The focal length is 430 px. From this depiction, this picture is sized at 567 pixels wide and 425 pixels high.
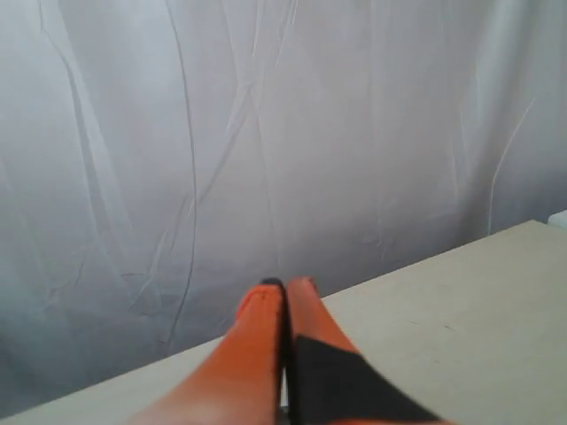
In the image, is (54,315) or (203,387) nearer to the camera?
(203,387)

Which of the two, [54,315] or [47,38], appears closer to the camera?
[47,38]

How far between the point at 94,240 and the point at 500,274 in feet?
2.322

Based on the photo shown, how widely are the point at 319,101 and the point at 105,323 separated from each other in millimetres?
542

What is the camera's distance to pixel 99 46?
2.034 ft

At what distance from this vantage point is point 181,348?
33.07 inches

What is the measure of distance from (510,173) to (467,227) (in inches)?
6.21

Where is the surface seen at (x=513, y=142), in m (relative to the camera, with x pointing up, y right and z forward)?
(0.111, 0.514, 0.978)

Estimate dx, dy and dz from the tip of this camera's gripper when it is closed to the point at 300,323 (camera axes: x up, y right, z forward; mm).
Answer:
(5, 2, -29)

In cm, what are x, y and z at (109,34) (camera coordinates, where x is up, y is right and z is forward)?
(22.3, -24.3, 62.0)

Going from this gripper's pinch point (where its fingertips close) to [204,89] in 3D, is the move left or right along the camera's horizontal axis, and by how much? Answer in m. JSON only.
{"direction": "left", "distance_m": 0.125}

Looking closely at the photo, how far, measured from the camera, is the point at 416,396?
21.58 inches

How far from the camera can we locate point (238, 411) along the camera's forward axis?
0.061m

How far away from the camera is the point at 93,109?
2.123ft

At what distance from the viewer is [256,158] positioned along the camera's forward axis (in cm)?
77.0

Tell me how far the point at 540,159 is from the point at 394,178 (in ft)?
1.307

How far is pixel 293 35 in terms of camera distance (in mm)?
716

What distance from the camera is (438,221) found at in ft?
3.231

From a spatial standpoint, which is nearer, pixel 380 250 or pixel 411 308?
pixel 411 308

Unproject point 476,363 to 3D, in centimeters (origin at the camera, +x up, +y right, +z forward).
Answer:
(-23.0, 26.2, 59.4)

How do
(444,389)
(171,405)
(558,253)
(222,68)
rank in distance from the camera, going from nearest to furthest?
(171,405) → (444,389) → (222,68) → (558,253)

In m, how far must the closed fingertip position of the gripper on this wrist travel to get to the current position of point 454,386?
0.535

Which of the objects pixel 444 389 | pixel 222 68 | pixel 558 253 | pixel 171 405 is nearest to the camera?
pixel 171 405

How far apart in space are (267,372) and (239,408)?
1.2cm

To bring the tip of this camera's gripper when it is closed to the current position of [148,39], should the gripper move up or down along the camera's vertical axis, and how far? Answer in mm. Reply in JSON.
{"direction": "up", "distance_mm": 255}

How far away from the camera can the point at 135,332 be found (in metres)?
0.795

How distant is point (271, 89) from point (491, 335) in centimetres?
50.9
